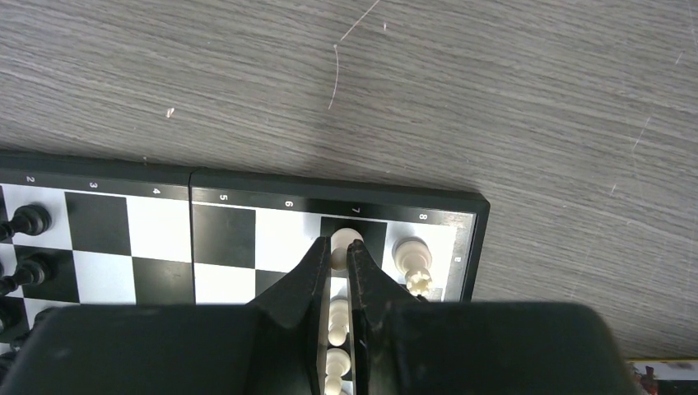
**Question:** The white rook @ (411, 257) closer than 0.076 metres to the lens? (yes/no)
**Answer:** no

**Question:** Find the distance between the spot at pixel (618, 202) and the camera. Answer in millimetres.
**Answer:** around 176 millimetres

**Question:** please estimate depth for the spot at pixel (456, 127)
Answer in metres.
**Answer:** around 0.171 metres

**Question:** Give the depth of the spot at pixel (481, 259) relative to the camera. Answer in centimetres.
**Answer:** around 18.9 centimetres

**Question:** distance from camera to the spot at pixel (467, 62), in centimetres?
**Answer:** around 16.2 centimetres

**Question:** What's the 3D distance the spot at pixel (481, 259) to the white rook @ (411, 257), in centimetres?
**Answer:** around 5.0 centimetres

